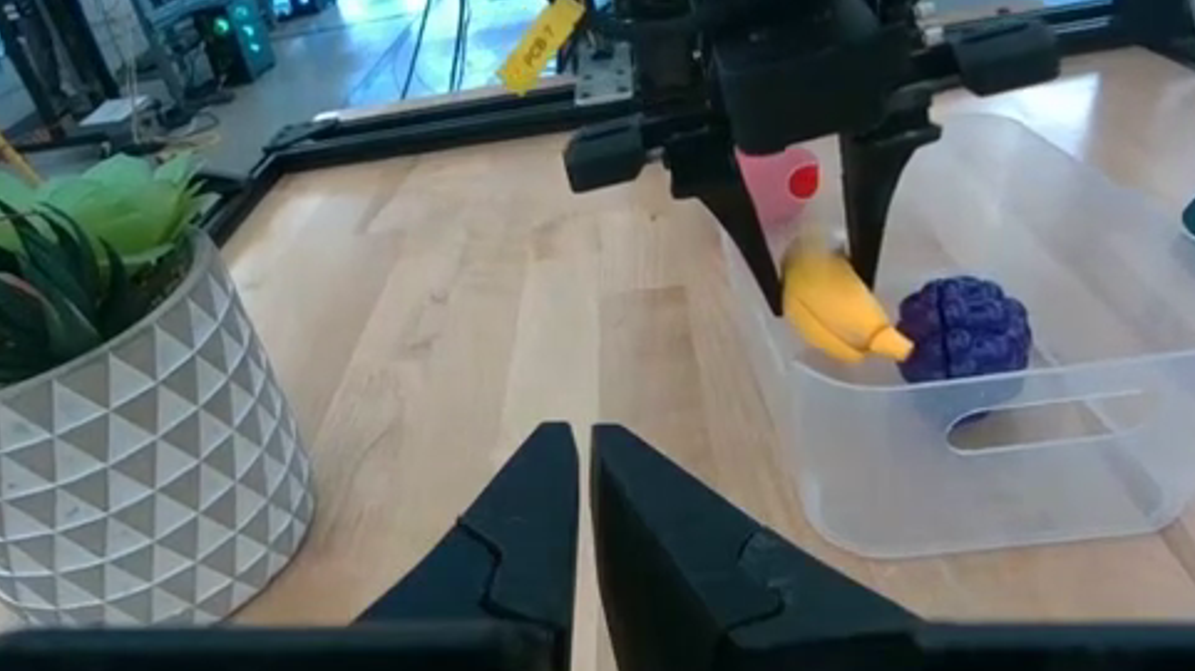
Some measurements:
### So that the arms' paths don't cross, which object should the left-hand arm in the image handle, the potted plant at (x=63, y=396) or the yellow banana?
the potted plant

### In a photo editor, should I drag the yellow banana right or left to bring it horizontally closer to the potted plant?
left

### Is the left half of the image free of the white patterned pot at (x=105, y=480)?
no

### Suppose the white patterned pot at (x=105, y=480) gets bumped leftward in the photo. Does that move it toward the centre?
no

